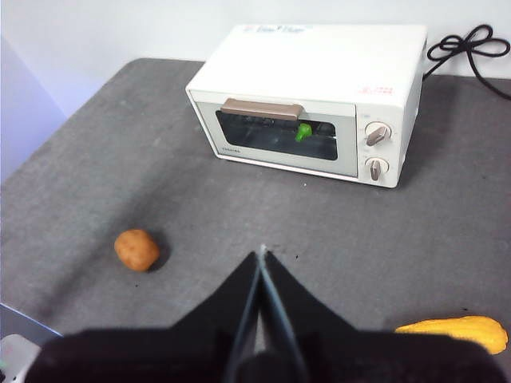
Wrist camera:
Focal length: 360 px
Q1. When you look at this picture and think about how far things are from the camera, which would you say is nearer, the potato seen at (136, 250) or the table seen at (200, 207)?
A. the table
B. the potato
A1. B

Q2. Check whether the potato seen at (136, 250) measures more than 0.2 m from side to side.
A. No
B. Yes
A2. A

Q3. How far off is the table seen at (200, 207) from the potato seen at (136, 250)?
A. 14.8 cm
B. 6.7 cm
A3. A

